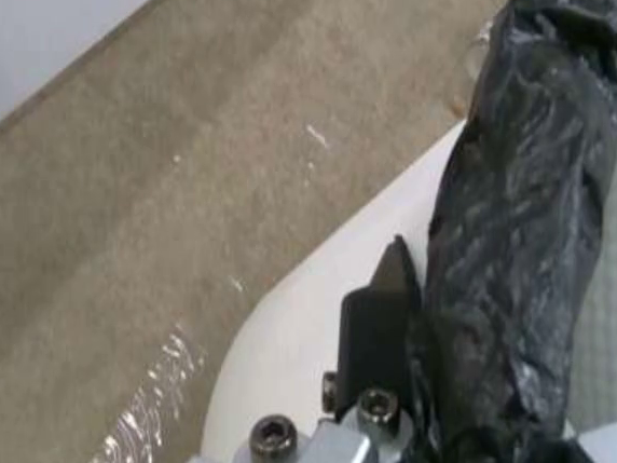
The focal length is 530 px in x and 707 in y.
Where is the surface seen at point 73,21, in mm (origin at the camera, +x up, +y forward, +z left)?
(159, 583, 236)

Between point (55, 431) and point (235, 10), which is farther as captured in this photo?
point (235, 10)

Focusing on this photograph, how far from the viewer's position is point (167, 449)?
1.560ft

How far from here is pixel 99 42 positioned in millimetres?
633

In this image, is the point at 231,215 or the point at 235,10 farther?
the point at 235,10

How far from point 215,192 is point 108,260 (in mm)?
123

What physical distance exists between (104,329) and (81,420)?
6.6 centimetres

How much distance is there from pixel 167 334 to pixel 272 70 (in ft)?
0.994

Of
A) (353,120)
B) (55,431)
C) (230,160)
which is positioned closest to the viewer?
(55,431)

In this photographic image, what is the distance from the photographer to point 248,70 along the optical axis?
0.691 m

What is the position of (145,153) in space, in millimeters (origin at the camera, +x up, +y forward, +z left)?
(62, 604, 174)

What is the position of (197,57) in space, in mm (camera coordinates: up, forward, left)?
(158, 679, 131)

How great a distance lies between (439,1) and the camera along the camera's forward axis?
848 millimetres

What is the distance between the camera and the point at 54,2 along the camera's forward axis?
54.8 centimetres

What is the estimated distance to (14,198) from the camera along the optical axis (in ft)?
1.797

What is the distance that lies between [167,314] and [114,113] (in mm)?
194

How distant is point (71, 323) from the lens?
1.659 ft

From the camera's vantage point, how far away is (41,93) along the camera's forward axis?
1.946 feet

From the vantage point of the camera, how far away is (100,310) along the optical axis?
1.698ft

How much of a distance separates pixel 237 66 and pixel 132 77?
0.124 m

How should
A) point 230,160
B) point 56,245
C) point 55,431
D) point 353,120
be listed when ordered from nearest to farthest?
point 55,431 → point 56,245 → point 230,160 → point 353,120

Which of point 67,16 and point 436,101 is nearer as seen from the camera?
point 67,16

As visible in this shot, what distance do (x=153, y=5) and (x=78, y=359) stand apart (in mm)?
352
